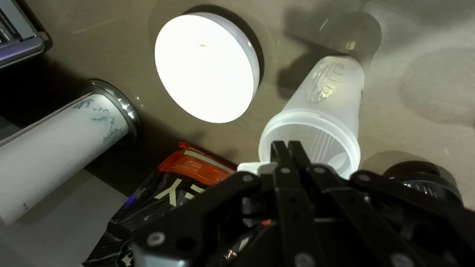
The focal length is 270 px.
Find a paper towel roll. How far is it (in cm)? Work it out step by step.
Pixel: (53, 147)
Edge pixels: (28, 127), (67, 178)
Size in pixels = sqrt((67 - 28)^2 + (178 - 127)^2) = 64 px
Physical size ≈ 11.9 cm
Distance = focal length * physical size / size in pixels = 270 * 11.9 / 64 = 50.2 cm
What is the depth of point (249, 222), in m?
0.123
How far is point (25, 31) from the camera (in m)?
0.563
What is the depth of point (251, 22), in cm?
38.8
